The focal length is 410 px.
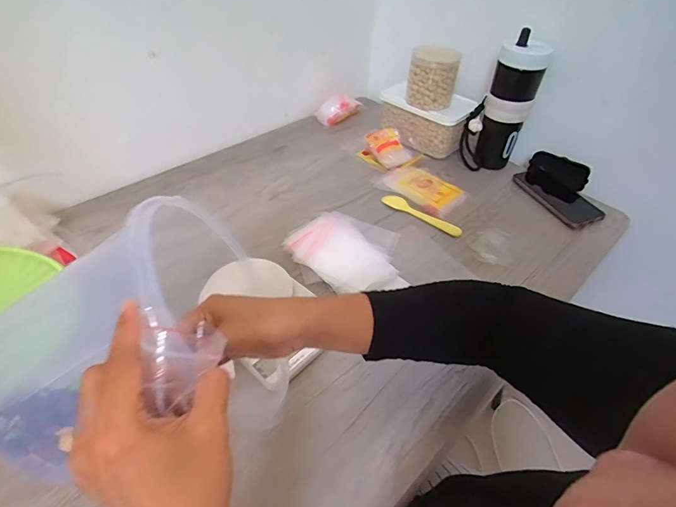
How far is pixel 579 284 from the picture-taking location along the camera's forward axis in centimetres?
65.1

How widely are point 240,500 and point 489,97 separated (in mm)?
757

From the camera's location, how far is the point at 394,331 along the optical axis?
0.426 m

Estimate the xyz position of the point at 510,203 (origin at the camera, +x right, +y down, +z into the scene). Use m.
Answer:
(0.326, -0.095, 0.766)

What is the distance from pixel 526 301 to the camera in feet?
1.391

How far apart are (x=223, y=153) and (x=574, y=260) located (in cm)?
70.5

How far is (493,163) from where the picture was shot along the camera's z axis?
0.867 metres

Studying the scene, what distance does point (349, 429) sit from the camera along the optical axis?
447 millimetres

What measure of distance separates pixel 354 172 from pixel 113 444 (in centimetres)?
68.5

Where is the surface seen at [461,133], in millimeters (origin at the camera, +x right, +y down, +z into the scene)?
(252, -246, 833)

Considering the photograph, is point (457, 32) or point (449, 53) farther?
point (457, 32)

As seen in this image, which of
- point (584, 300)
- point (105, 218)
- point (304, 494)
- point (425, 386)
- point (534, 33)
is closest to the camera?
point (304, 494)

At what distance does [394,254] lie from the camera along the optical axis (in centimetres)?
63.7

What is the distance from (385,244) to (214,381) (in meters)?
0.438

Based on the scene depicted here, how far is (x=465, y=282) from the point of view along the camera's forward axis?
0.443 metres

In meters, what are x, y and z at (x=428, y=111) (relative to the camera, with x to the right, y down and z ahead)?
(0.184, -0.291, 0.830)

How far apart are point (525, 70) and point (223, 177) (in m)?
0.597

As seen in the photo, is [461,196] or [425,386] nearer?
[425,386]

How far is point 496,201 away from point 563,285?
197mm

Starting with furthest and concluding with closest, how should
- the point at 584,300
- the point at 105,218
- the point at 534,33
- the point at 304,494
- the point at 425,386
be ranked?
the point at 584,300 > the point at 534,33 > the point at 105,218 > the point at 425,386 > the point at 304,494

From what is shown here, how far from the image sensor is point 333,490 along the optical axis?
1.307 ft

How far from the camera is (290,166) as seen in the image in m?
0.837

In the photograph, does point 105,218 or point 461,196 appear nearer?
point 105,218
